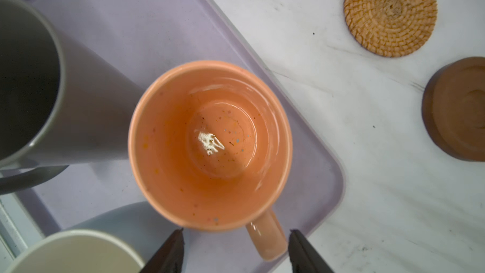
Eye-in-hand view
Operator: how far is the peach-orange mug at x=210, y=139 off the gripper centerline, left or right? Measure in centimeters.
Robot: 2.5 centimetres to the left
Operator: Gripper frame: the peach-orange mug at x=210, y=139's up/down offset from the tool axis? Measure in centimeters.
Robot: 1.3 centimetres up
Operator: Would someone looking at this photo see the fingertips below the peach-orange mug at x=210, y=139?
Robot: Yes
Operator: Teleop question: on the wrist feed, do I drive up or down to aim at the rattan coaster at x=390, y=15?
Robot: Up
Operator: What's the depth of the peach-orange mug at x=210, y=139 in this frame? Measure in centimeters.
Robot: 17.1 centimetres
